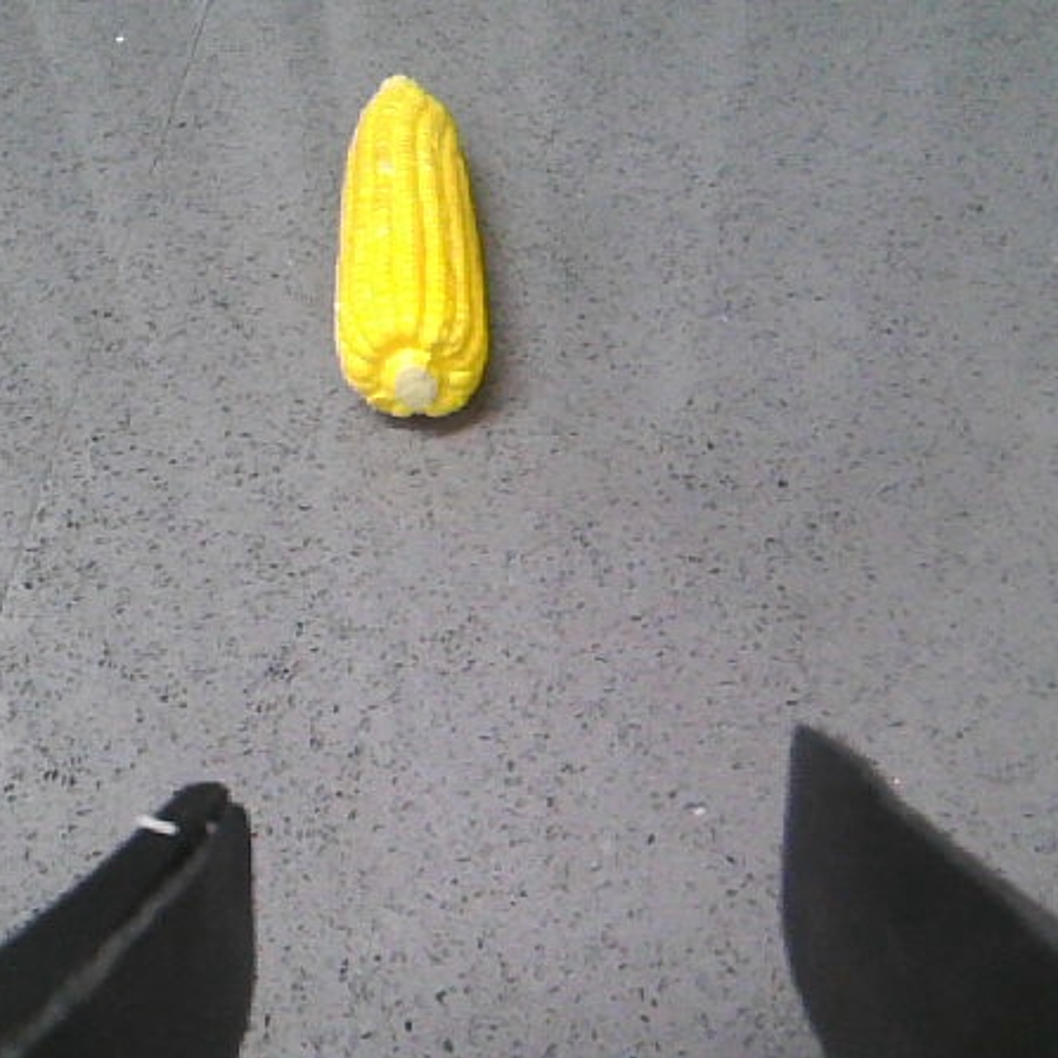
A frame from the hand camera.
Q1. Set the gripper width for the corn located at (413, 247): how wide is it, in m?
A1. 0.050

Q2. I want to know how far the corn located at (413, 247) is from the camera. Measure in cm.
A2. 37.8

